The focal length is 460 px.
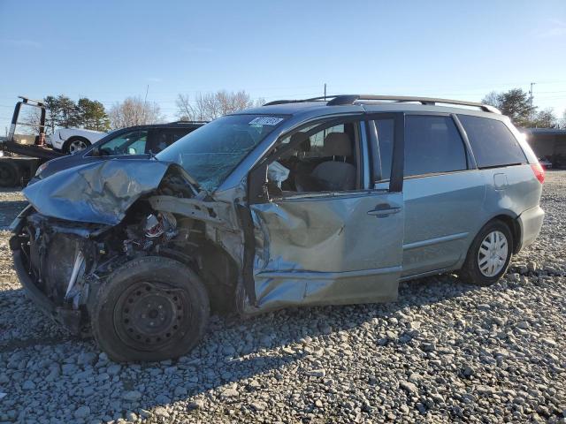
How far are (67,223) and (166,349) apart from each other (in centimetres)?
116

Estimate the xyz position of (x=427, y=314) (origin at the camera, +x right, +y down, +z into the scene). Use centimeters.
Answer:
(133, 95, 423)

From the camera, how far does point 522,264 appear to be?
5723 millimetres

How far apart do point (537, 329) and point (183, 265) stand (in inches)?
120

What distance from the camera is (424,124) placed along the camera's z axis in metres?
4.43

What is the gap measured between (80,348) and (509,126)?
4.94 m

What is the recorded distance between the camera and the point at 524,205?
16.8 ft

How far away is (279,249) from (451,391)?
149cm

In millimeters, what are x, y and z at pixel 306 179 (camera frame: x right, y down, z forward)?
(218, -300, 4289)

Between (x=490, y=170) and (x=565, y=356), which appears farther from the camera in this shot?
(x=490, y=170)

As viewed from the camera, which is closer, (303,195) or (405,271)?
(303,195)

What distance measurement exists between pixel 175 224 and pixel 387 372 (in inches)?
73.3

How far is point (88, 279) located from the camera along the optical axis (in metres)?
3.16

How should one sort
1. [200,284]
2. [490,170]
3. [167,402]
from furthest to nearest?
1. [490,170]
2. [200,284]
3. [167,402]

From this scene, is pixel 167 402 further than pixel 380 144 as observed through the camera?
No

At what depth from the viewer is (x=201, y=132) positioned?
451 cm

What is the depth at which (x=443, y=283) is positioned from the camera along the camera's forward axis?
5047mm

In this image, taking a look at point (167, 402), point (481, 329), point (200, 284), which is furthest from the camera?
point (481, 329)

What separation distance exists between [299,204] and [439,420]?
169cm

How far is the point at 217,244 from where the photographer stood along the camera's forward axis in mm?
3391

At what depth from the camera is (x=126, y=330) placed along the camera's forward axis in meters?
3.14

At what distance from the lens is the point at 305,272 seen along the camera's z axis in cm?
352

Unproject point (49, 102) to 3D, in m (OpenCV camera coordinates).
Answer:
(-26.66, -12.59, 52.72)
